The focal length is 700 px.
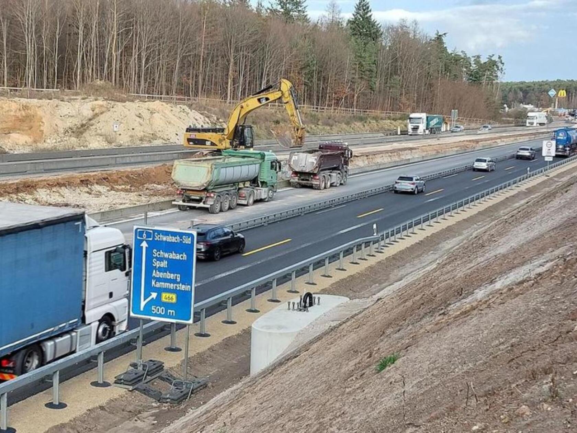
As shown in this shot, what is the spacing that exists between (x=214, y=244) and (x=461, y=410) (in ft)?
63.3

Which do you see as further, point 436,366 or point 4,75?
point 4,75

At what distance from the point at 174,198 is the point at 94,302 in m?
25.1

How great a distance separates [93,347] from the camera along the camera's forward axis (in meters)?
13.6

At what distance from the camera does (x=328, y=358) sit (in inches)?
475

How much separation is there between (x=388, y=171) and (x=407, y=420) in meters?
56.8

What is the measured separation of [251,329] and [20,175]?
2800 cm

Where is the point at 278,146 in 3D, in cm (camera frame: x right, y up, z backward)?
(-100, 699, -7017)

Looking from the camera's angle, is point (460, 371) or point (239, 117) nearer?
point (460, 371)

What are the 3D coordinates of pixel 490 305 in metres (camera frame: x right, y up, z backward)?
(3.37, -1.49, -11.58)

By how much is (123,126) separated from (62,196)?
93.1 feet

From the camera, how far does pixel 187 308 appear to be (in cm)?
1313

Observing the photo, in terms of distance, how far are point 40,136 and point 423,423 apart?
189 feet

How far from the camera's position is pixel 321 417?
8.64 m

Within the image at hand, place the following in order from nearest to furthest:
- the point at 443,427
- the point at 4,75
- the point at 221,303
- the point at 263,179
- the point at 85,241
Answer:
the point at 443,427
the point at 85,241
the point at 221,303
the point at 263,179
the point at 4,75

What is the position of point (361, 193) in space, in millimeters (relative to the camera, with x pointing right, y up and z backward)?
(4879, 1511, -46865)

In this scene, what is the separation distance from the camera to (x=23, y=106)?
195 ft

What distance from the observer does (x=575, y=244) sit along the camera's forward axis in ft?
49.7

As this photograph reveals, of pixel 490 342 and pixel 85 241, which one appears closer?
pixel 490 342

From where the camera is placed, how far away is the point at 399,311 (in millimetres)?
14538

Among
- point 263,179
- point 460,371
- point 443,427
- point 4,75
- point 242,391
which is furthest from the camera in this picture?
point 4,75

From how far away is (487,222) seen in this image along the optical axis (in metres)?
39.8

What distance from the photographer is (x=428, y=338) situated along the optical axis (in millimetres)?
10575
